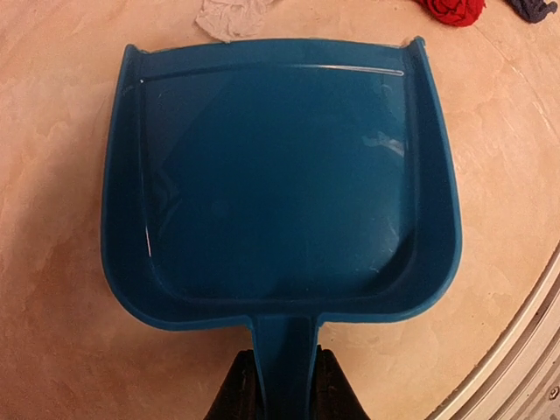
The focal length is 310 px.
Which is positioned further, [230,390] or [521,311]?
[521,311]

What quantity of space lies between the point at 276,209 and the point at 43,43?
0.508ft

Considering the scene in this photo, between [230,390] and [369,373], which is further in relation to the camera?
[369,373]

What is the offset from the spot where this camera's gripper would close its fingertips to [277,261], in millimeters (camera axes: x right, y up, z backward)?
(-2, 33, -14)

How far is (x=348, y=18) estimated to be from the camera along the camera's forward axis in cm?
11.8

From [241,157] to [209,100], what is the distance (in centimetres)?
2.6

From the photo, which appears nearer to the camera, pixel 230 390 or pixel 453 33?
pixel 230 390

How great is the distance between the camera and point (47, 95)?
4.51 inches

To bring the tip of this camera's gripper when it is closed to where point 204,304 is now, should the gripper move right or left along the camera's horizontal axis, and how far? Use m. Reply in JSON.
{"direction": "left", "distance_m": 0.028}

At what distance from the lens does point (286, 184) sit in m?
0.108

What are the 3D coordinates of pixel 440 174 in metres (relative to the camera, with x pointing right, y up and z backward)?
(0.057, 0.013, -0.101)

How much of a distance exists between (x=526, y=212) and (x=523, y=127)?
0.143 feet

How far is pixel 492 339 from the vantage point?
12.0cm

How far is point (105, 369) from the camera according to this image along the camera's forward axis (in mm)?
116

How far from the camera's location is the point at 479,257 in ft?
0.393

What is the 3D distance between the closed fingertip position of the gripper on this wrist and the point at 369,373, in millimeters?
49

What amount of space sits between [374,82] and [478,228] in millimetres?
79

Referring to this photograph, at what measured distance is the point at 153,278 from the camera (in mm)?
104

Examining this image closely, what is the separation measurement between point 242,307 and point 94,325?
0.251 ft

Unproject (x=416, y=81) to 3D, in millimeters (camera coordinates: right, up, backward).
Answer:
(55, 52, -109)

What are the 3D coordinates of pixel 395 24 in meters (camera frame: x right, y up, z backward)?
(0.053, 0.086, -0.119)

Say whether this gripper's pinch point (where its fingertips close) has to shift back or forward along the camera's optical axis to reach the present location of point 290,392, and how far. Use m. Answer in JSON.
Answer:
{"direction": "back", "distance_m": 0.017}

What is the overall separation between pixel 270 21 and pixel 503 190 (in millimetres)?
132

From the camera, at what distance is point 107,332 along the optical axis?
11.6 centimetres

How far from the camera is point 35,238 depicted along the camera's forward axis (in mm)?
115
